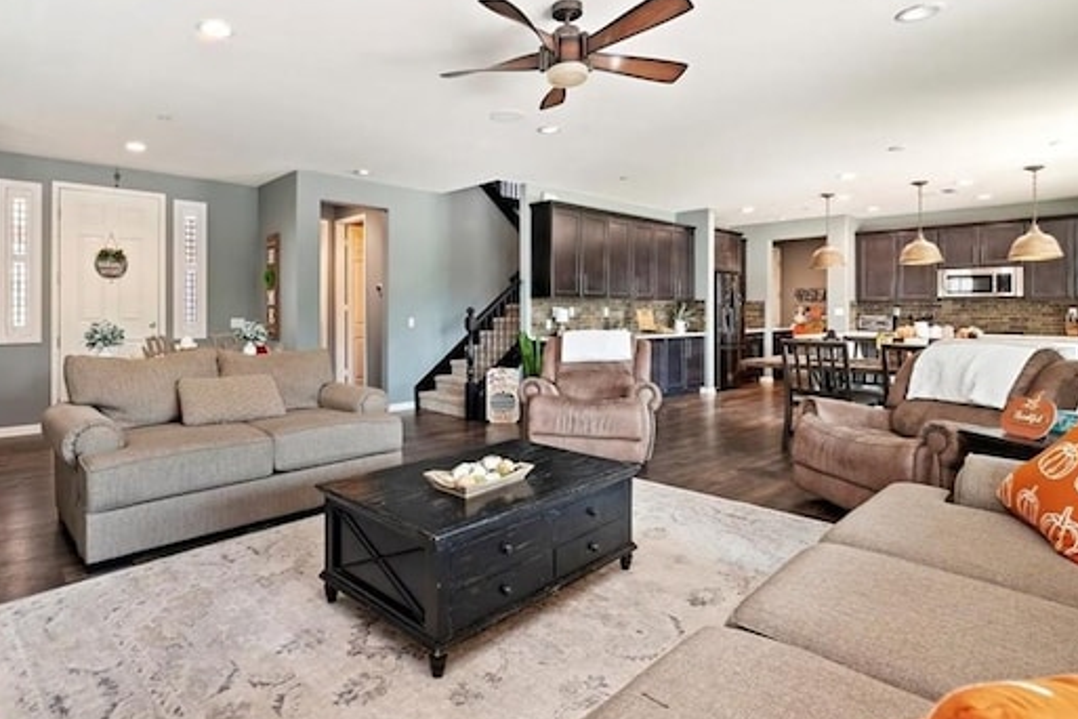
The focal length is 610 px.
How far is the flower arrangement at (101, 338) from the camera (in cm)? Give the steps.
Edge pixels: (82, 336), (125, 336)
Real size ≈ 35.7 cm
Size in the image = 125 − 82 = 43 px
Distance from the camera = focal length × real size / size in the image = 610 × 35.7 / 43 = 506.4 cm
